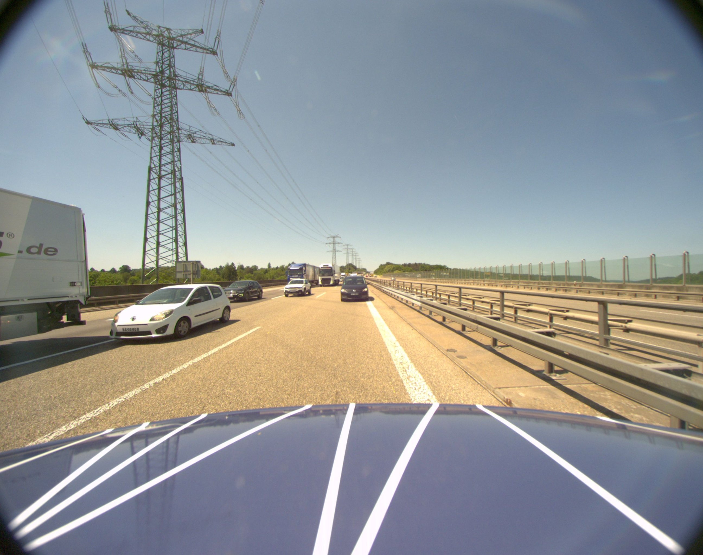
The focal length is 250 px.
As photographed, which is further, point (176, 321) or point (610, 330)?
point (176, 321)

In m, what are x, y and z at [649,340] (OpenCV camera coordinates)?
(4.71, 0.95, 3.93)

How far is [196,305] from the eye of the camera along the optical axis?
7254 millimetres

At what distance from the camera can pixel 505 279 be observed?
131 feet

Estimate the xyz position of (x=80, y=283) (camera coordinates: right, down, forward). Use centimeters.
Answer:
(-741, 8, 670)

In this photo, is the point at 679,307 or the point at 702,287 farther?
the point at 702,287

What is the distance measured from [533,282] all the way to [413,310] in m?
31.3

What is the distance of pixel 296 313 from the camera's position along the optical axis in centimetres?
1162

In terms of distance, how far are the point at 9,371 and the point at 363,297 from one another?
12.6 m

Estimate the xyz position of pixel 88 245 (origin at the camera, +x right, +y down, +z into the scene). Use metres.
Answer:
(-7.23, -0.95, 6.74)

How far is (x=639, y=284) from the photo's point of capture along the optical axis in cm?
2113

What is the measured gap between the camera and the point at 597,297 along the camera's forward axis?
74.9 feet

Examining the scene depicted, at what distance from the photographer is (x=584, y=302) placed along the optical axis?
56.5 feet

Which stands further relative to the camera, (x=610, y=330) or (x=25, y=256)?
(x=25, y=256)

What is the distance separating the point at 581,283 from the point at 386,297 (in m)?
23.8

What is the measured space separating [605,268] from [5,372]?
36.9m

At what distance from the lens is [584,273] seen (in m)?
26.0

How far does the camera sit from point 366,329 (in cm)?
776

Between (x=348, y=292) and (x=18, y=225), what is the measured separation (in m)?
12.1

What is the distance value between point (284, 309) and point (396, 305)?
19.5 feet

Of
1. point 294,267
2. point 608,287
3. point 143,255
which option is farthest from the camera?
point 143,255

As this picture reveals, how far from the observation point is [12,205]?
17.8 feet

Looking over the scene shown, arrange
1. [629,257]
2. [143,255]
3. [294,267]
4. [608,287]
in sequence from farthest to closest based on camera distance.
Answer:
1. [143,255]
2. [294,267]
3. [608,287]
4. [629,257]
